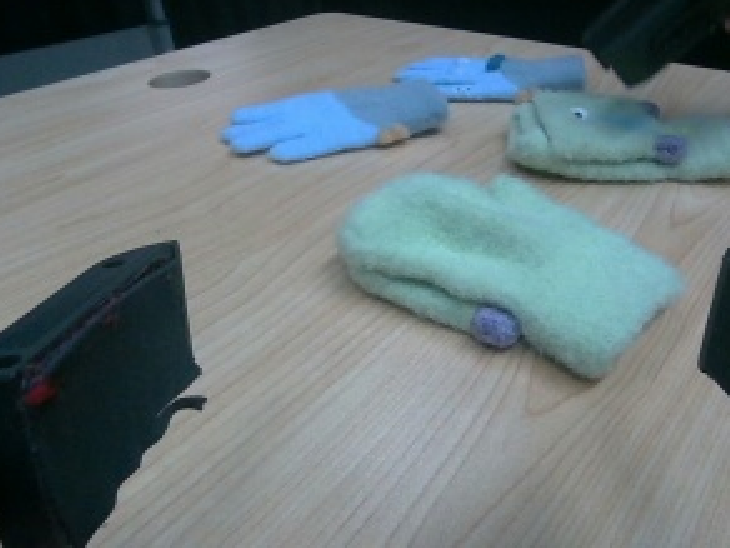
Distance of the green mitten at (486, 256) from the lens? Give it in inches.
7.5 inches
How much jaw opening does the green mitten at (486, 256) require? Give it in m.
0.105 metres
